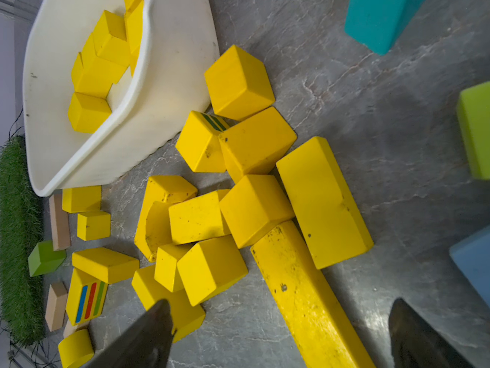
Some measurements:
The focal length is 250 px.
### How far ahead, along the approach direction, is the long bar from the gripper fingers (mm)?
25

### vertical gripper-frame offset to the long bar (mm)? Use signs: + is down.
+36

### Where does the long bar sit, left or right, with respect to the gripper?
right

